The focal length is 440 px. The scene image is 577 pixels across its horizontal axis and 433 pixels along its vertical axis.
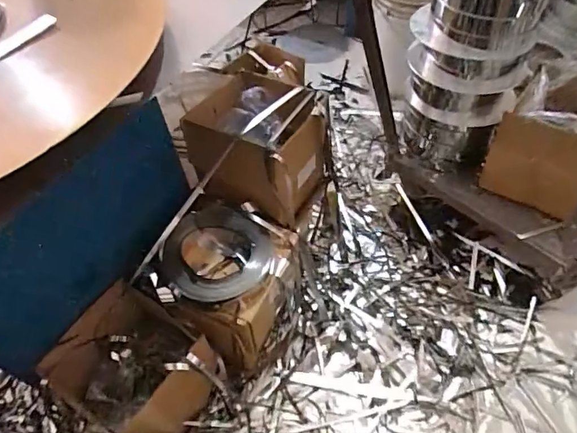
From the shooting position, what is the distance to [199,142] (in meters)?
1.003

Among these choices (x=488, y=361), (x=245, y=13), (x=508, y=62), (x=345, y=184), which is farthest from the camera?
(x=345, y=184)

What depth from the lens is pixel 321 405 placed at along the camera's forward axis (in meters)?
1.060

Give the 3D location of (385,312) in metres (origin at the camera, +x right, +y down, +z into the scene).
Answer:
(0.262, 0.256, 1.188)

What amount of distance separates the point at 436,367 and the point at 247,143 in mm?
716

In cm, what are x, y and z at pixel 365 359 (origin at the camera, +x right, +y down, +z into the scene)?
(19.2, 35.7, 111.5)

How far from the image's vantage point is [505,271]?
4.170 ft

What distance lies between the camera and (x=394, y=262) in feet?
4.223

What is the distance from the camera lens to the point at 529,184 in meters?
1.192

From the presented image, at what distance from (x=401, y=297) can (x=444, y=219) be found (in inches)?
13.18

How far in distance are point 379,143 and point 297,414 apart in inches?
37.27

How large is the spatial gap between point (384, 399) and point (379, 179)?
693 mm

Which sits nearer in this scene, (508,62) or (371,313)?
(508,62)

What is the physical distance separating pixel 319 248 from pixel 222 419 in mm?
518

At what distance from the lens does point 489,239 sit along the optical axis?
4.336ft

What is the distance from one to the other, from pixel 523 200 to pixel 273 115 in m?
0.757

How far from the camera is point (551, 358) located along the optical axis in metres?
1.117

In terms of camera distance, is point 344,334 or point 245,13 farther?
point 344,334

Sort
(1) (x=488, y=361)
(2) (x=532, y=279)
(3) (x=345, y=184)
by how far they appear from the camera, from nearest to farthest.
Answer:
(1) (x=488, y=361) → (2) (x=532, y=279) → (3) (x=345, y=184)

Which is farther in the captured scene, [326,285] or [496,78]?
[326,285]

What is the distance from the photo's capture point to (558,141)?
1.040 meters

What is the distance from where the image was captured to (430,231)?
1387mm

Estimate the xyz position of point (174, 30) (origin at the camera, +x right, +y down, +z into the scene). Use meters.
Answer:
(-0.276, -0.448, 1.032)
